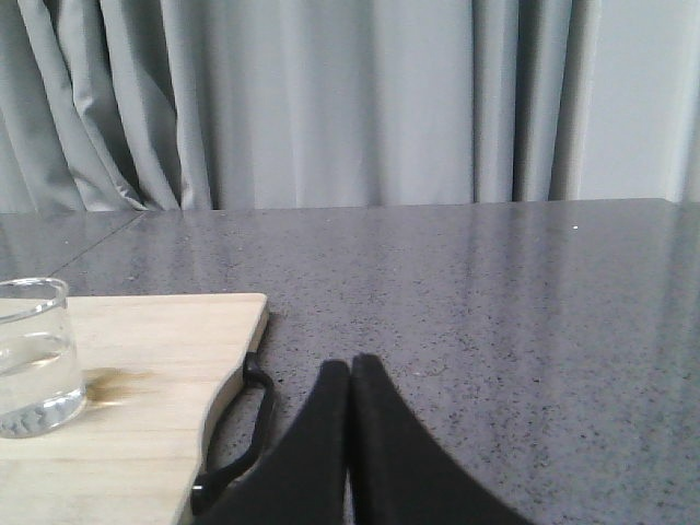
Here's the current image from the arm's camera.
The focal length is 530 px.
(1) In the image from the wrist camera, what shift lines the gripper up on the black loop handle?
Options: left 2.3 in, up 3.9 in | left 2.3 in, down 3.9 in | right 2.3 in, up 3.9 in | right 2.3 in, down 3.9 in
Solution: left 2.3 in, down 3.9 in
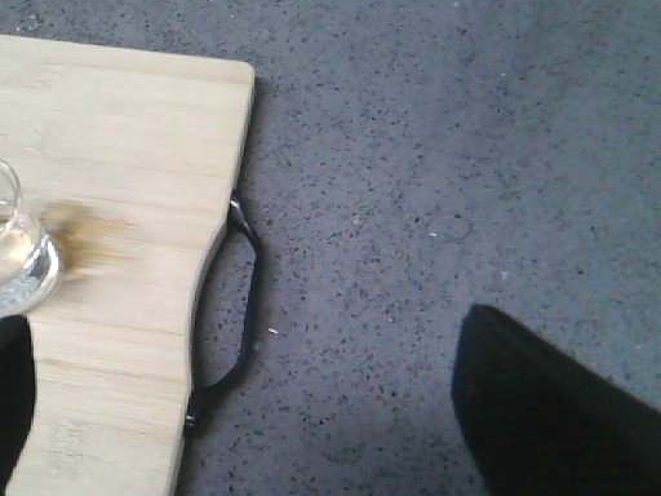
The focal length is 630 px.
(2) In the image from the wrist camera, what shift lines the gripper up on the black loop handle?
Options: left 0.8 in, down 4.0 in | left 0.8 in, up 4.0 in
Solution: left 0.8 in, down 4.0 in
